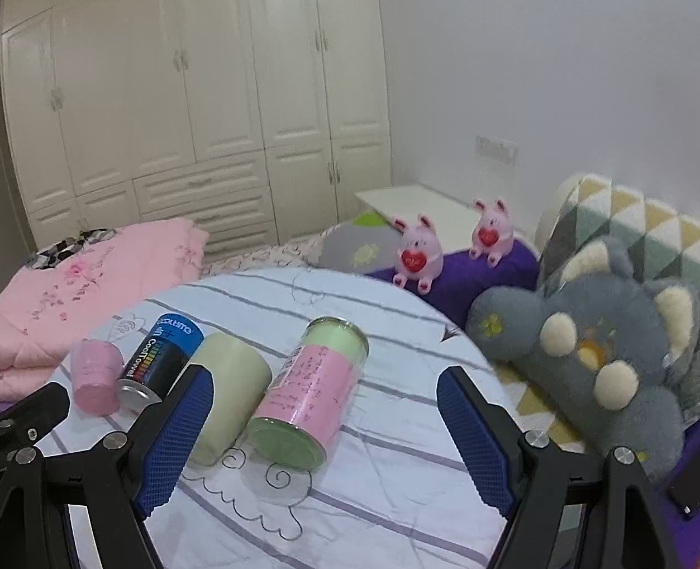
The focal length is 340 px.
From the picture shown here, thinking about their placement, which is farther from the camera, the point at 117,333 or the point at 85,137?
the point at 85,137

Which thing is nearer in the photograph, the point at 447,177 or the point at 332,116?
the point at 447,177

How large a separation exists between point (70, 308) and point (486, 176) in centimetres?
159.4

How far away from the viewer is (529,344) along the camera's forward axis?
68.7cm

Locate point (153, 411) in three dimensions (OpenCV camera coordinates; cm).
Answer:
(-5.3, 3.5, 7.8)

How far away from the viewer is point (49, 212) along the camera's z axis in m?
1.434

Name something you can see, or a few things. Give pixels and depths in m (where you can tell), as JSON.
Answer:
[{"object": "dark phone", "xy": [699, 470]}, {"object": "grey plush toy", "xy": [603, 350], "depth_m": 0.532}]

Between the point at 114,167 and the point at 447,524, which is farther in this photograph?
the point at 114,167

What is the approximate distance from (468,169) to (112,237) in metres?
1.582

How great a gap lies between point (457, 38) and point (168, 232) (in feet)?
4.921

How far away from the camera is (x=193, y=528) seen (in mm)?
196

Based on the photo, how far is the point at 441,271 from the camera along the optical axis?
2.514 ft

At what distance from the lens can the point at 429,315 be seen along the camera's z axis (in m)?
0.427

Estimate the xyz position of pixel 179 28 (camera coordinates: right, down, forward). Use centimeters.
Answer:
(-88.1, -138.0, 129.9)

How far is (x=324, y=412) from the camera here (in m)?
0.246

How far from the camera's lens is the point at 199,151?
1.677m

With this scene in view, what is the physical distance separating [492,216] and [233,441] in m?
0.772

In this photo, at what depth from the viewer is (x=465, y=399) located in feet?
0.305
